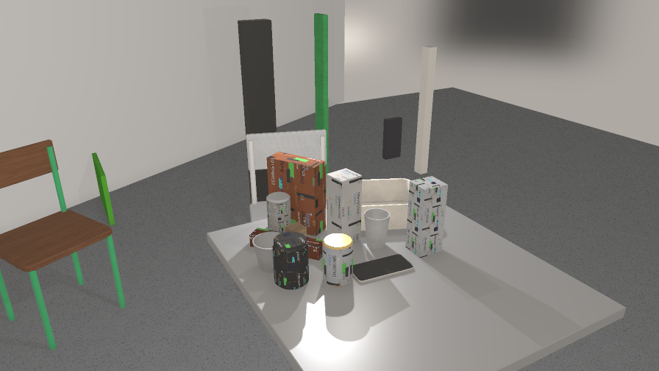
The distance between the lens and the box located at (x=426, y=216) is 1.3 metres.
The can located at (x=337, y=259) has a depth from the camera of 1.2 metres.
The phone located at (x=381, y=268) has a depth from the camera of 1.3 metres.
The distance of the phone located at (x=381, y=268) from the cup located at (x=376, y=227) is about 0.1 metres.
Along the depth axis, the point at (x=218, y=347) lies beyond the point at (x=344, y=264) by 1.2 metres.
Between the point at (x=43, y=319) and the cup located at (x=376, y=227), the more distant from the lens is the point at (x=43, y=319).
The point at (x=379, y=260) is at a depth of 1.3 metres.
Relative to the camera, the point at (x=271, y=260) sits at a depth of 1.3 metres.
